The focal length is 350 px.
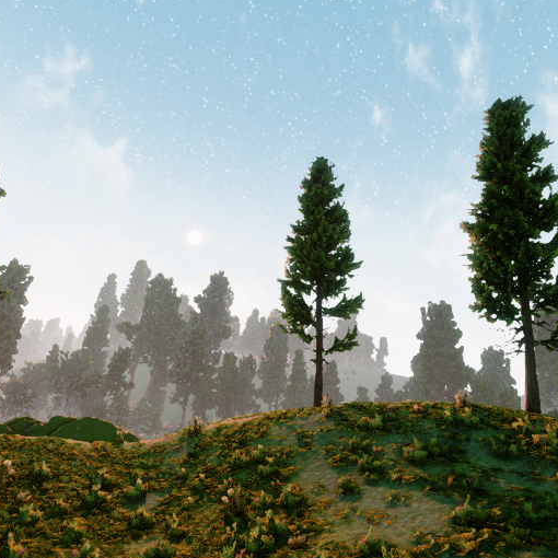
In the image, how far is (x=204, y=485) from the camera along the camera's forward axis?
11117mm

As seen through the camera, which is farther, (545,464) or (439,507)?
(545,464)

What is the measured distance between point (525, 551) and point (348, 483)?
452 cm

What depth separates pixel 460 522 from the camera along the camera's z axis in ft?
22.1

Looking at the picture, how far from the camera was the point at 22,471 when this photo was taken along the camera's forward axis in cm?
1016

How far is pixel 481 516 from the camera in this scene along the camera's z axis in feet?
21.4

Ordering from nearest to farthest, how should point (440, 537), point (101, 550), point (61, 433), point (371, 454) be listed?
point (440, 537) < point (101, 550) < point (371, 454) < point (61, 433)

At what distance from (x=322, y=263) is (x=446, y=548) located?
49.9ft

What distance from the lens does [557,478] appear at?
8.14 m

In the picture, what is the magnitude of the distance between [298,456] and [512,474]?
5.96 meters

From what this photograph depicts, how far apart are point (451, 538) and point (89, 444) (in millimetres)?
14389

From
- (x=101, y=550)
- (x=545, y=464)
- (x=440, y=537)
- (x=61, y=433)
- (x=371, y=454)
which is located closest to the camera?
(x=440, y=537)

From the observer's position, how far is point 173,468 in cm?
1283

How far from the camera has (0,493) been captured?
8709 millimetres

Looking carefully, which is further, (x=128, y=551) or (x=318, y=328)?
(x=318, y=328)

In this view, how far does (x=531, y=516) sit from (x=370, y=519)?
9.07 ft

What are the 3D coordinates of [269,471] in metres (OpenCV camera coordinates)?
(-0.35, 6.02, 11.02)

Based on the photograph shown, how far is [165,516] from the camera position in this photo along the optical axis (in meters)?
9.18

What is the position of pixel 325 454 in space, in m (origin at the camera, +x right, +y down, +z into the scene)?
(1.45, 5.71, 11.59)

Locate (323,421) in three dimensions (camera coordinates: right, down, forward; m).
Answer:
(1.68, 5.67, 14.11)

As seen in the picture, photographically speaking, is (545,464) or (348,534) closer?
(348,534)

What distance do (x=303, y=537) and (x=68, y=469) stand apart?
348 inches

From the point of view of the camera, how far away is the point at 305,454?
1189 cm
